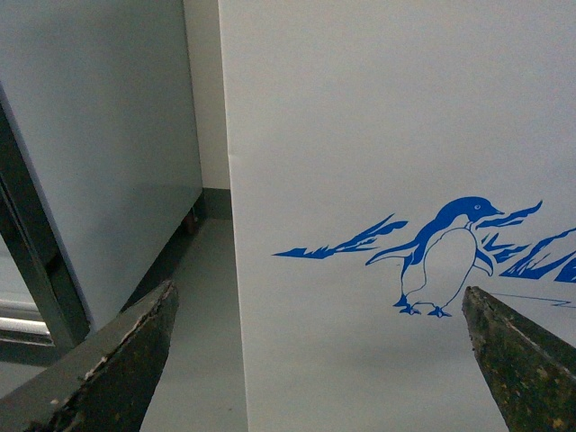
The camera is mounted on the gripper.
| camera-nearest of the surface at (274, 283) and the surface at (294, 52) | The surface at (294, 52). |
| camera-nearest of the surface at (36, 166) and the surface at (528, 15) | The surface at (528, 15). |
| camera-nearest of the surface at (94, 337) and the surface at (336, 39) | The surface at (94, 337). |
